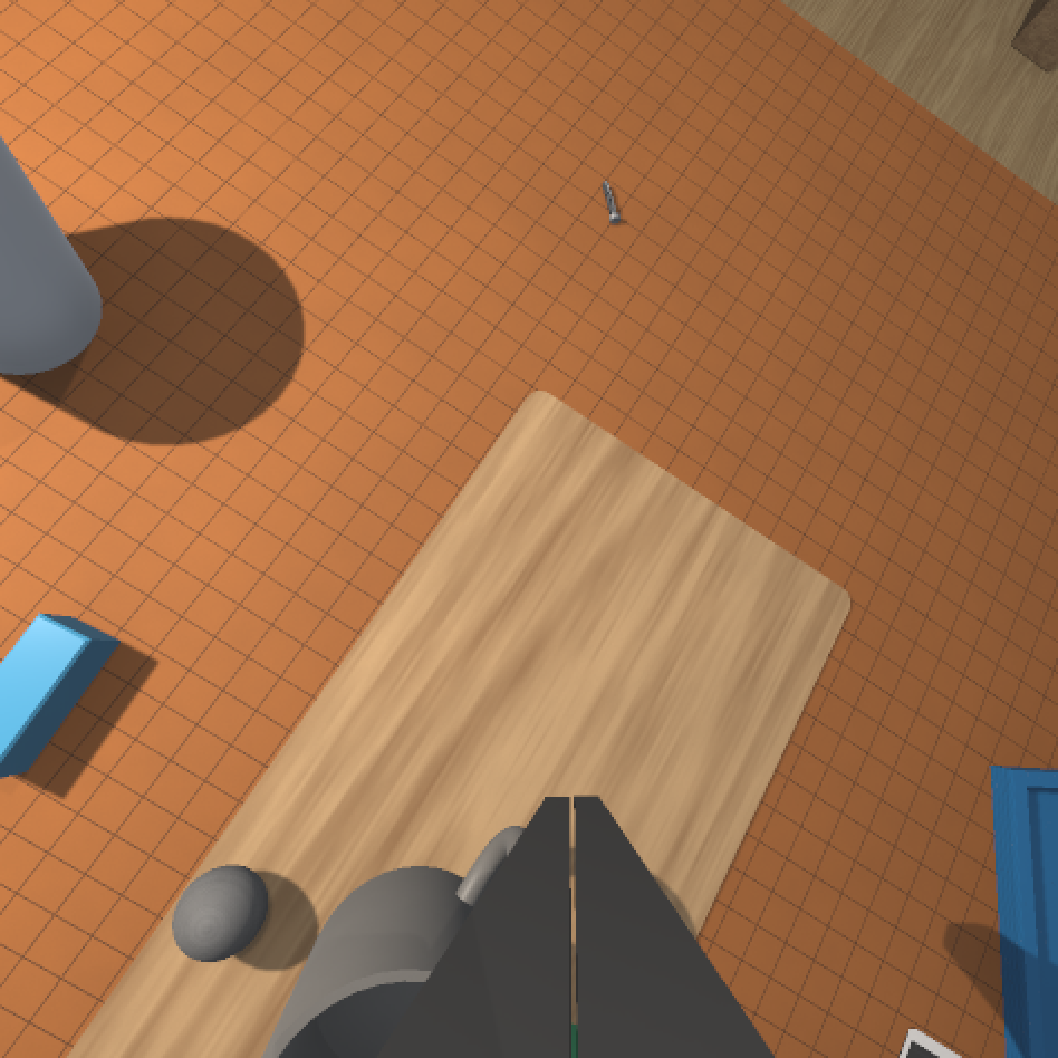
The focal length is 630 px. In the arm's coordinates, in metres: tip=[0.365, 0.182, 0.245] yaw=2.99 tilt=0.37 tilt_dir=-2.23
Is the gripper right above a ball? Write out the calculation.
Ball: at (219, 914)
Where the gripper would land: (508, 731)
Error right in the picture: about -0.105 m
Error up in the picture: about -0.056 m
Picture right, in the arm's axes = (cos(yaw), sin(yaw)) = (cos(2.99), sin(2.99)) = (-0.989, 0.151)
Picture up, in the arm's axes = (-sin(yaw), cos(yaw)) = (-0.151, -0.989)
Move = error right * picture right + error up * picture up = -0.105 * (-0.989, 0.151) + (-0.056) * (-0.151, -0.989) = (0.112, 0.040) m
Target = tip + move = (0.365, 0.182) + (0.112, 0.040) = (0.477, 0.222) m
Length of the move = sqrt(0.112^2 + 0.040^2) = 0.119 m
Lined up (within 0.02 m)? 0.119 >= 0.02, so no
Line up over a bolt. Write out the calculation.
Bolt: at (610, 204)
Where the gripper would land: (508, 731)
Error right in the picture: about 0.052 m
Error up in the picture: about 0.277 m
Picture right, in the arm's axes = (cos(yaw), sin(yaw)) = (cos(2.99), sin(2.99)) = (-0.989, 0.151)
Picture up, in the arm's axes = (-sin(yaw), cos(yaw)) = (-0.151, -0.989)
Move = error right * picture right + error up * picture up = 0.052 * (-0.989, 0.151) + 0.277 * (-0.151, -0.989) = (-0.093, -0.266) m
Target = tip + move = (0.365, 0.182) + (-0.093, -0.266) = (0.272, -0.084) m
Length of the move = sqrt((-0.093)^2 + (-0.266)^2) = 0.282 m
Already lined up (within 0.02 m)? 0.282 >= 0.02, so no
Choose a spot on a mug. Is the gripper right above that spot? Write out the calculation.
Mug: at (371, 951)
Where the gripper would land: (508, 731)
Error right in the picture: about -0.047 m
Error up in the picture: about -0.055 m
Picture right, in the arm's axes = (cos(yaw), sin(yaw)) = (cos(2.99), sin(2.99)) = (-0.989, 0.151)
Picture up, in the arm's axes = (-sin(yaw), cos(yaw)) = (-0.151, -0.989)
Move = error right * picture right + error up * picture up = -0.047 * (-0.989, 0.151) + (-0.055) * (-0.151, -0.989) = (0.055, 0.047) m
Target = tip + move = (0.365, 0.182) + (0.055, 0.047) = (0.420, 0.229) m
Length of the move = sqrt(0.055^2 + 0.047^2) = 0.072 m
Lined up (within 0.02 m)? 0.072 >= 0.02, so no
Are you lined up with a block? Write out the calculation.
Block: at (25, 697)
Where the gripper would land: (508, 731)
Error right in the picture: about -0.180 m
Error up in the picture: about 0.019 m
Picture right, in the arm's axes = (cos(yaw), sin(yaw)) = (cos(2.99), sin(2.99)) = (-0.989, 0.151)
Picture up, in the arm's axes = (-sin(yaw), cos(yaw)) = (-0.151, -0.989)
Move = error right * picture right + error up * picture up = -0.180 * (-0.989, 0.151) + 0.019 * (-0.151, -0.989) = (0.175, -0.046) m
Target = tip + move = (0.365, 0.182) + (0.175, -0.046) = (0.540, 0.136) m
Length of the move = sqrt(0.175^2 + (-0.046)^2) = 0.181 m
Lined up (within 0.02 m)? 0.181 >= 0.02, so no
